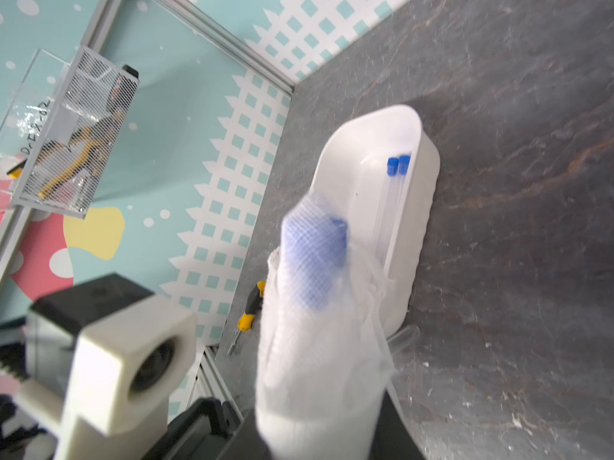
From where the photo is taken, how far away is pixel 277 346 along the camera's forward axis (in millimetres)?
64

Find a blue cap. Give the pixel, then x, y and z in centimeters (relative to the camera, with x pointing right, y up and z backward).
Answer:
(316, 258), at (0.2, -0.7, -6.5)

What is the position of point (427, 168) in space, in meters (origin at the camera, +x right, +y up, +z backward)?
(0.125, 0.059, -0.260)

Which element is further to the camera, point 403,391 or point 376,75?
point 376,75

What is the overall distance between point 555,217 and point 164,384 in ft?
0.896

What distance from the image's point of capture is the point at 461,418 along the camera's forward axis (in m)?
0.211

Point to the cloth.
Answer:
[316, 345]

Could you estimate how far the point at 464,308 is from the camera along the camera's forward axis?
0.749 feet

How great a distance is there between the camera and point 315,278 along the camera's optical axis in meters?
0.065

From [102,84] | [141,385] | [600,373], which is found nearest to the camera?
[141,385]

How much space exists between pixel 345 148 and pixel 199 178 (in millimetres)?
453

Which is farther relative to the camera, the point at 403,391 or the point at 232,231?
the point at 232,231

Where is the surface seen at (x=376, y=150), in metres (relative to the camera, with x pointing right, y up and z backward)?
(0.099, 0.106, -0.358)

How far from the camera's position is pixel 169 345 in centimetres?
10.2

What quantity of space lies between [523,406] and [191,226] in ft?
2.221

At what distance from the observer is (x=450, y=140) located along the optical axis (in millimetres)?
283

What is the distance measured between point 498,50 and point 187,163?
2.104ft

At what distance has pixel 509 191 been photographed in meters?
0.223

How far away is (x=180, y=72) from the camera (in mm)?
635
